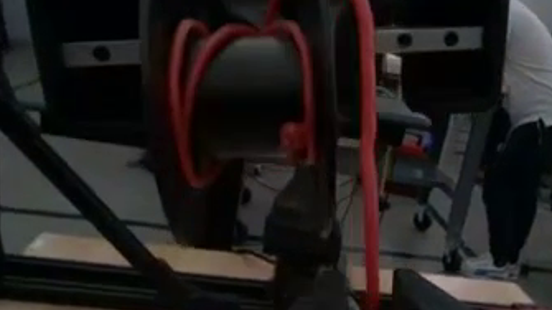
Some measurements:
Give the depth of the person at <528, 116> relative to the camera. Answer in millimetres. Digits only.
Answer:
2560
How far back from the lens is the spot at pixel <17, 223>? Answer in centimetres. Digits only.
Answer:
260.5
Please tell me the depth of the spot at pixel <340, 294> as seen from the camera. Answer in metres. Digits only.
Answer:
0.088
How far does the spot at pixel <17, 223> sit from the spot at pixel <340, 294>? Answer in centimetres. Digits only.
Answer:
281.8
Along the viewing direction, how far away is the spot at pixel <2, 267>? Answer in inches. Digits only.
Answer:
24.8
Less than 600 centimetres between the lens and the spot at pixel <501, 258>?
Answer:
yes
